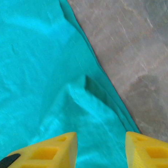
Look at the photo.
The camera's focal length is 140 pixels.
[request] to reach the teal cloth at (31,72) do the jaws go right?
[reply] No
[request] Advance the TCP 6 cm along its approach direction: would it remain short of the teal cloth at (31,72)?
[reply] Yes
